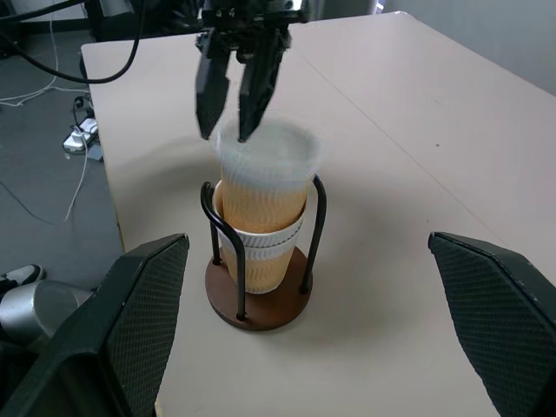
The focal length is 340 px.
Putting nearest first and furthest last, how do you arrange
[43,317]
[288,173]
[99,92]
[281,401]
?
[288,173] < [281,401] < [43,317] < [99,92]

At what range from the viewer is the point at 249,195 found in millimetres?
220

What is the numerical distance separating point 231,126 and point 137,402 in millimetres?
192

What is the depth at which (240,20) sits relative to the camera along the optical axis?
22.5 centimetres

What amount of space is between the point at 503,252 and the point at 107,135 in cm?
49.6

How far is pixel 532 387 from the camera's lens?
6.3cm

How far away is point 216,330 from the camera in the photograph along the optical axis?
0.973 ft

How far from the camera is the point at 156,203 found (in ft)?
1.28

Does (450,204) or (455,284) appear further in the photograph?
(450,204)

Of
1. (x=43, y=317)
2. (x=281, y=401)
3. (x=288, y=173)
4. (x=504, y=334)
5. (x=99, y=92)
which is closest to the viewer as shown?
(x=504, y=334)

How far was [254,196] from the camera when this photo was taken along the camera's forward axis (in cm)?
21.9

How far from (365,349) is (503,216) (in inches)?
10.20

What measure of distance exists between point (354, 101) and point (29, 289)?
0.53 m

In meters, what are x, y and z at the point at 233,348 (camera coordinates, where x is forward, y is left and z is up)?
(0.287, 0.034, -0.115)

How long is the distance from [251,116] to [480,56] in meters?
0.78

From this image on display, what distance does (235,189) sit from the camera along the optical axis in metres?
0.22

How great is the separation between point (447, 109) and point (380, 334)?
1.460ft

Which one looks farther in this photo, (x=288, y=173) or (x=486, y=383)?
(x=288, y=173)

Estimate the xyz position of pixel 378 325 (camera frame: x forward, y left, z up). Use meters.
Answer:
(0.309, -0.093, -0.103)

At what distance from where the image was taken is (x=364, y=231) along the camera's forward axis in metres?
0.38

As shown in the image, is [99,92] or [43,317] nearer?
[43,317]

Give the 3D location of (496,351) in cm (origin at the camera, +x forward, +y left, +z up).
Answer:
(7.3, -4.7, -3.0)

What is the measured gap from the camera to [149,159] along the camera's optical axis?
1.446ft
